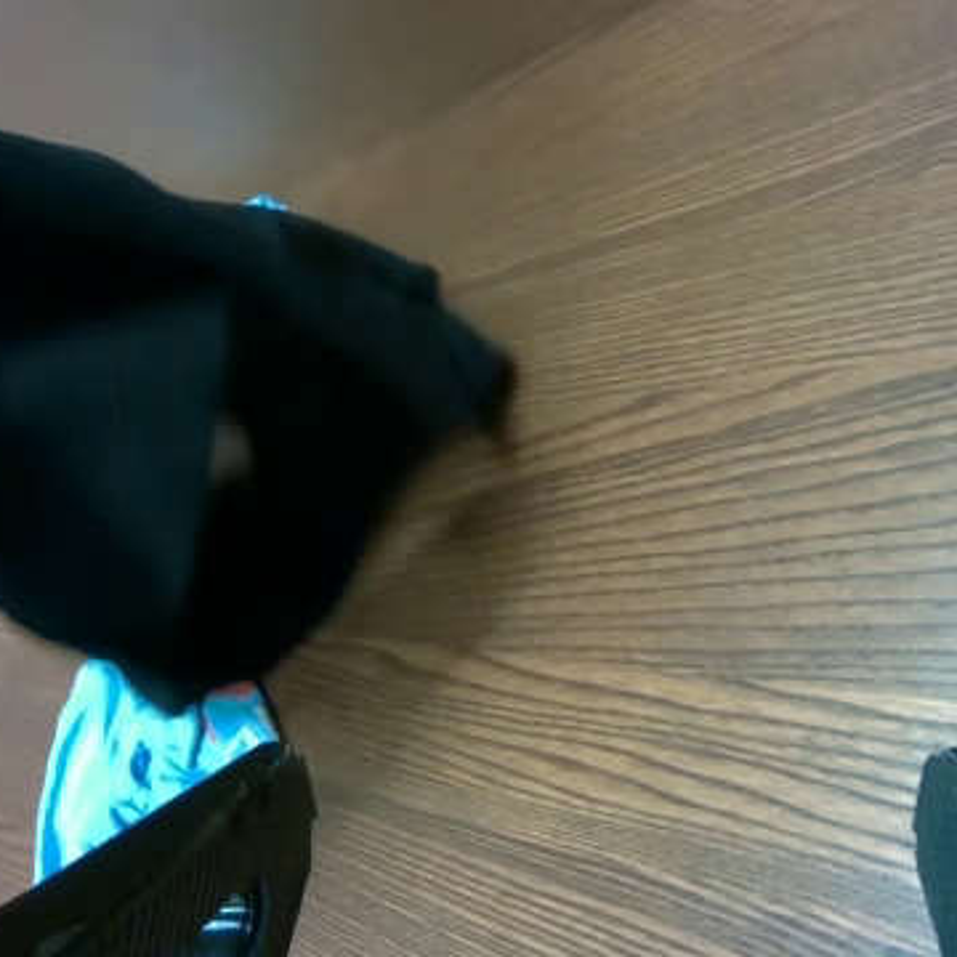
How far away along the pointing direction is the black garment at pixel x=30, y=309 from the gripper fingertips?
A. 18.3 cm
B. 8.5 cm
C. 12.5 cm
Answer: A.
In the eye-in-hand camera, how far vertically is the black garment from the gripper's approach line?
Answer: 0.9 cm up
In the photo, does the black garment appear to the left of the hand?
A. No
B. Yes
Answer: B.
